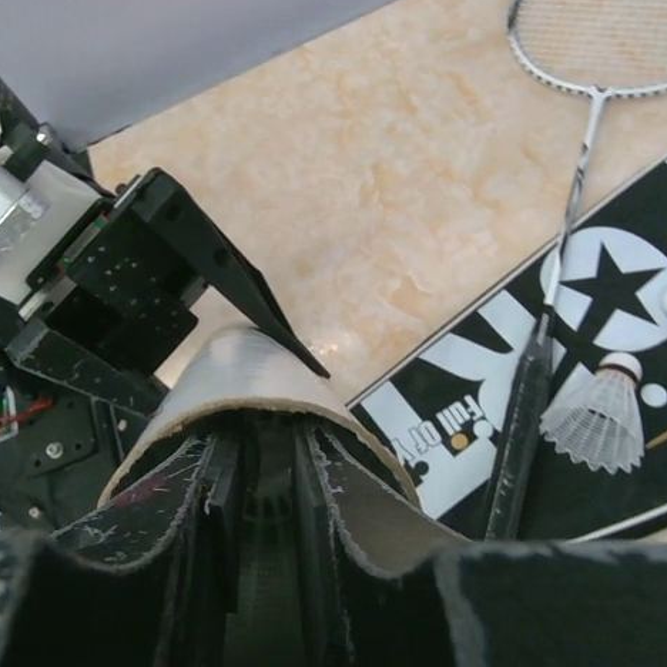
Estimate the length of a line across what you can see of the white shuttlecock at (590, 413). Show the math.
Actual span ≈ 6.2 cm
Opposite edges: (541, 416), (638, 412)
Span in pixels = √((638 − 541)² + (416 − 412)²) = 97 px
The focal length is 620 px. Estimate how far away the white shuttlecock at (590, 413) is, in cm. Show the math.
Distance from the camera = focal length × actual span / span in pixels = 620 × 6.2 / 97 = 39.6 cm
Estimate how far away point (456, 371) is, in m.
0.469
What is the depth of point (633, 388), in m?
0.413
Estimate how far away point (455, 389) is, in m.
0.465
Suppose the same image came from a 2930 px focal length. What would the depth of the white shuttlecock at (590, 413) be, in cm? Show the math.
Distance from the camera = focal length × actual span / span in pixels = 2930 × 6.2 / 97 = 187.3 cm
